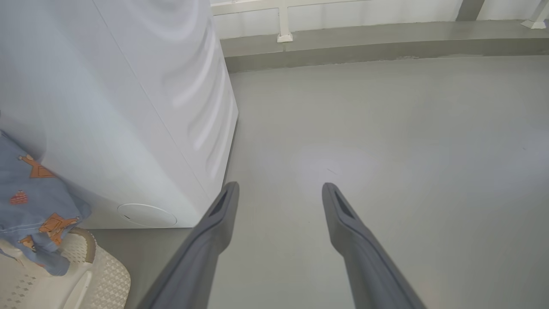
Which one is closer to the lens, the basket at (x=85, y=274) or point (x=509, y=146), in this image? basket at (x=85, y=274)
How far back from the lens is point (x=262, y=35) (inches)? 43.7
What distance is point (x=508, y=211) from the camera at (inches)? 16.3
